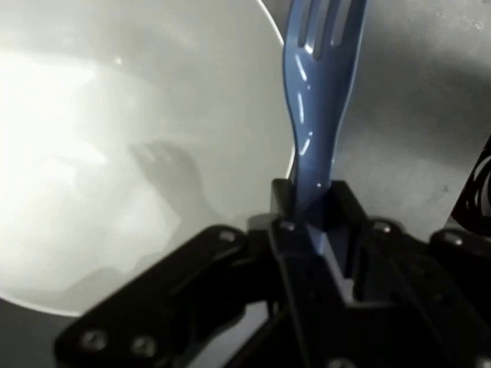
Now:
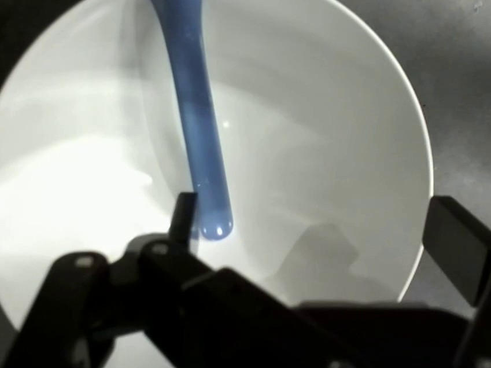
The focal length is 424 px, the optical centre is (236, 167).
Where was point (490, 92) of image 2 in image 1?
[378, 64]
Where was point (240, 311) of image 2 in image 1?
on the gripper
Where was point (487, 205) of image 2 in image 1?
[379, 163]
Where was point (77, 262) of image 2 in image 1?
on the gripper
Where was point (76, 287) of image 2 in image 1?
on the gripper
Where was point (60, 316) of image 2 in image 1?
on the gripper
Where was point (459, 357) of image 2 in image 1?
on the gripper
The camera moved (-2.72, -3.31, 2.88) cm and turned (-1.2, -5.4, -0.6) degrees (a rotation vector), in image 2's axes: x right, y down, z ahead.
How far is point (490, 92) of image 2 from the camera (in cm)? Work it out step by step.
Same point in image 1: (378, 64)
Lens distortion: small
Without the rotation = (378, 64) rotated by (1.2, 5.4, 0.6) degrees = (426, 52)
Shift in x = 426 - 490 = -64 px
Pixels from centre = 426 - 236 = 190 px
Depth = (focal length * move right - pixels from centre * move ahead) / shift = (424 * (-2.72) - 190 * 2.88) / (-64) = (-1153.28 - 547.2) / (-64) = -1700.48 / (-64) = 26.6 cm
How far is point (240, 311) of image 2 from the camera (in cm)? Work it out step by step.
Same point in image 1: it moves with the camera, so can't triangulate
Depth by eye ≈ 8.5 cm
